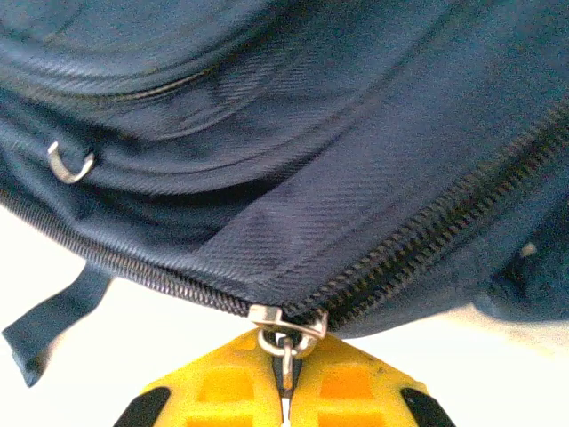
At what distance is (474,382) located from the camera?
0.14m

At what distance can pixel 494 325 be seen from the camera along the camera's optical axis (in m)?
0.15

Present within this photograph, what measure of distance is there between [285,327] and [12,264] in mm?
239

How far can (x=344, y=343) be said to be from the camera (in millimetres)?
80

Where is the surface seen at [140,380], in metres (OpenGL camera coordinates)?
(-0.081, -0.091, -0.194)

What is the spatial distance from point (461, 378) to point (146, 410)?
0.451 feet

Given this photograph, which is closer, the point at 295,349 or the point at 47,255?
the point at 295,349

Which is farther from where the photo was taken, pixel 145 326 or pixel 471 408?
pixel 145 326

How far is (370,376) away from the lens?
6.7 cm

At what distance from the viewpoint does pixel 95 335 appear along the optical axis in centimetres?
20.6

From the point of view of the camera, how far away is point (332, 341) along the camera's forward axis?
81 millimetres

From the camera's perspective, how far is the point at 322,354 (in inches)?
3.02

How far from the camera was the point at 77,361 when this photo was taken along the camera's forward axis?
208 millimetres

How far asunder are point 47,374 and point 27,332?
0.099 ft

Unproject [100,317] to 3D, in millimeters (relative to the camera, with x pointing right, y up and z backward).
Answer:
(-109, -59, -206)

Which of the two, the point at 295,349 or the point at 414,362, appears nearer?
the point at 295,349

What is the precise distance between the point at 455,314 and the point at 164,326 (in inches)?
5.77
